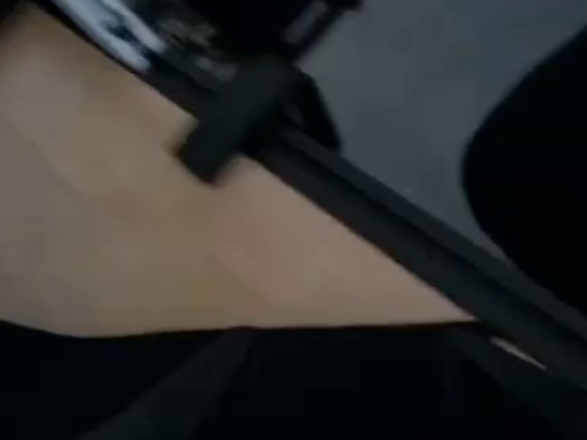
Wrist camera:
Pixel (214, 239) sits 0.219 m from the camera.
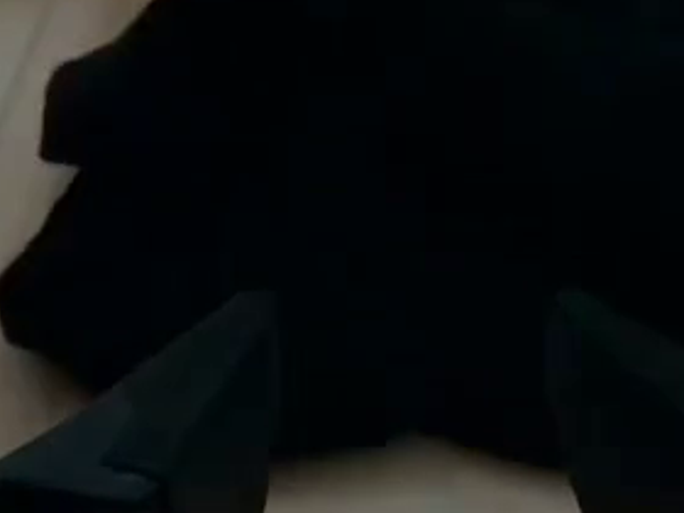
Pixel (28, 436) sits 0.164 m from the camera.
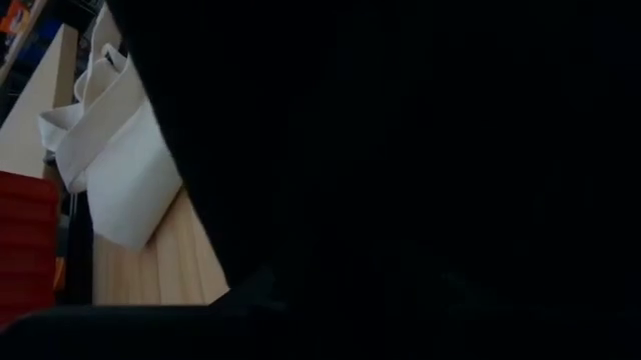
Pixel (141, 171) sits 0.271 m from the camera.
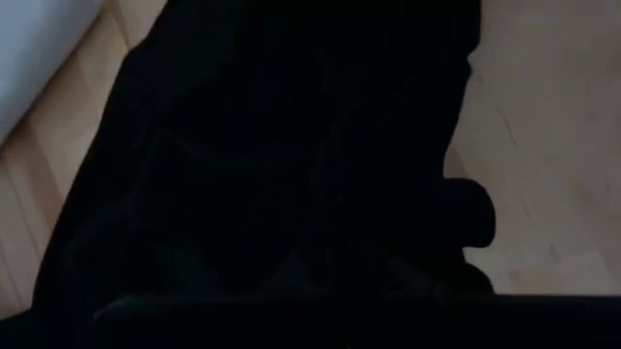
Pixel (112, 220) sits 0.239 m from the camera.
